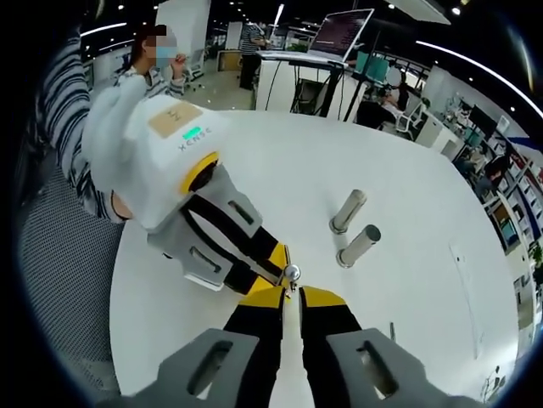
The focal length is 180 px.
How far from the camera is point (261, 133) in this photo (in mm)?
357

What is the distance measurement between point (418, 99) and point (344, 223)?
271.8cm

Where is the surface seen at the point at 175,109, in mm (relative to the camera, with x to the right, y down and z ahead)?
(-50, -46, 64)

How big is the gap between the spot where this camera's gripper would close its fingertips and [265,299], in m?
0.038

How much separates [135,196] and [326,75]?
79.19 inches

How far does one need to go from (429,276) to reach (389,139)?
0.456m

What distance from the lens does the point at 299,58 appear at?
36.2 centimetres

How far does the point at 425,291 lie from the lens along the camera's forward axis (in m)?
0.182

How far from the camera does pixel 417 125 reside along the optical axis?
2.411 meters

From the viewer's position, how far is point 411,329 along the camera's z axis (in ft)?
0.482

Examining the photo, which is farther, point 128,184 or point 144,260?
point 144,260

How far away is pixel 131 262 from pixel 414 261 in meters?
0.392

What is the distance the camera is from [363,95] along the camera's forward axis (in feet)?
5.667

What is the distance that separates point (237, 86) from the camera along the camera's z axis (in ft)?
9.459

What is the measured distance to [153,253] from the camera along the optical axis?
167 millimetres

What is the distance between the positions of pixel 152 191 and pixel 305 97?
256.1cm

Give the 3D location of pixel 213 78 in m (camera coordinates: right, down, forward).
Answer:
(-1.664, -3.128, 3.290)

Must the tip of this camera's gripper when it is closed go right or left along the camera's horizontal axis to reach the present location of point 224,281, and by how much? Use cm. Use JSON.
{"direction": "left", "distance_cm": 4.7}

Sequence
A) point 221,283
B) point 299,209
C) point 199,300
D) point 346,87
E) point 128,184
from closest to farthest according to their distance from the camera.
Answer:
point 128,184
point 221,283
point 199,300
point 299,209
point 346,87

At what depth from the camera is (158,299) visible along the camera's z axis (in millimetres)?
138

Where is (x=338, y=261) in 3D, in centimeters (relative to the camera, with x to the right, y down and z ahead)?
(6.6, 6.3, 20.0)

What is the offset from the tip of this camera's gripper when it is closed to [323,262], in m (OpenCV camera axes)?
(0.044, 0.001, 0.074)

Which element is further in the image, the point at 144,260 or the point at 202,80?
the point at 202,80

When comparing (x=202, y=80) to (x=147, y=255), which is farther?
(x=202, y=80)

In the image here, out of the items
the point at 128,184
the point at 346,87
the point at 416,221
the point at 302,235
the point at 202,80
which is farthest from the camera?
the point at 202,80

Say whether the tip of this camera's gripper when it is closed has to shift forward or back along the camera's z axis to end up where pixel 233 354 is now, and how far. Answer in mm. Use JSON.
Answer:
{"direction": "back", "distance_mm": 81}

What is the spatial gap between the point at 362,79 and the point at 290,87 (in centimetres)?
74.6
